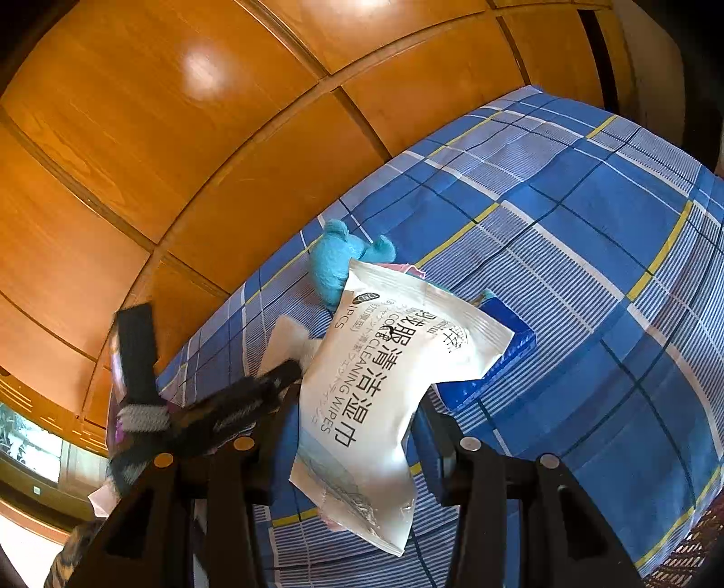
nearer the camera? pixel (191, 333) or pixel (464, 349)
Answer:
Pixel (464, 349) sits closer.
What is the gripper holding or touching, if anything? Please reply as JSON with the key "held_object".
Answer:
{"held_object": "white pack of cleaning wipes"}
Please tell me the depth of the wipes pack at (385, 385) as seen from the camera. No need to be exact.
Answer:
Close to 95 millimeters.
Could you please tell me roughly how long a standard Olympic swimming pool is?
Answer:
A standard Olympic swimming pool is 50 metres long.
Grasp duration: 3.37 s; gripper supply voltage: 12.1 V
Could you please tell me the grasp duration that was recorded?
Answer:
3.37 s
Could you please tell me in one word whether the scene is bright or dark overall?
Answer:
Bright
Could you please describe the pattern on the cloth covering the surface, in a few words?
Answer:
Blue plaid with white and yellow stripes
